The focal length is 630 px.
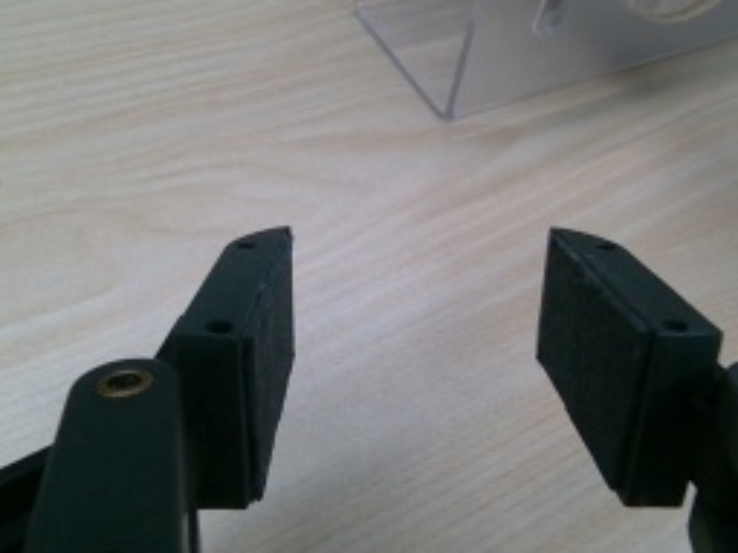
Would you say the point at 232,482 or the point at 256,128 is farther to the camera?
the point at 256,128

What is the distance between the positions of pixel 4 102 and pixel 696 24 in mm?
229

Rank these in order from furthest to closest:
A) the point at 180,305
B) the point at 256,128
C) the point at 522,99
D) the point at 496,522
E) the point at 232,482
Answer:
the point at 522,99, the point at 256,128, the point at 180,305, the point at 496,522, the point at 232,482

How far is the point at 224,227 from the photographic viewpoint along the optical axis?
166mm

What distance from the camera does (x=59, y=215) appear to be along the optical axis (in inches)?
6.41

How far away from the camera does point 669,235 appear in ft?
0.60

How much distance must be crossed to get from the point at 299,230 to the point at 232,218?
0.059 feet

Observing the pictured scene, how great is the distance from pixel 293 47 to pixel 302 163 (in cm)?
5.4

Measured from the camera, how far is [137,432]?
65mm

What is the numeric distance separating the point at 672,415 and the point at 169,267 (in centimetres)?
12.0

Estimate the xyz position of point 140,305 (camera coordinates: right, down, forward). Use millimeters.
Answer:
(-55, 7, 151)

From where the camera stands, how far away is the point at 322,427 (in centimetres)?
13.8

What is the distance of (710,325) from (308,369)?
0.298 feet

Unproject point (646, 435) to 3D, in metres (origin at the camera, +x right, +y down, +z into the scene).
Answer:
(0.035, 0.020, 0.079)

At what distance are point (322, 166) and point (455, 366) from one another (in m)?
0.07

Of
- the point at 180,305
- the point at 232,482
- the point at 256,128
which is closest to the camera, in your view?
the point at 232,482

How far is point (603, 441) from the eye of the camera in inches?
3.45

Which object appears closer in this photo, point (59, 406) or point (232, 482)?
point (232, 482)

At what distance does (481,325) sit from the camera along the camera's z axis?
0.517 ft

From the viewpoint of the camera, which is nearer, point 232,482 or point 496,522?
point 232,482

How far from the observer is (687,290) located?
0.562 ft

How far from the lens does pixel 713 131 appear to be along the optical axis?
8.35 inches

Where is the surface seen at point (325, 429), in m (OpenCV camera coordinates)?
(-0.010, 0.034, 0.138)
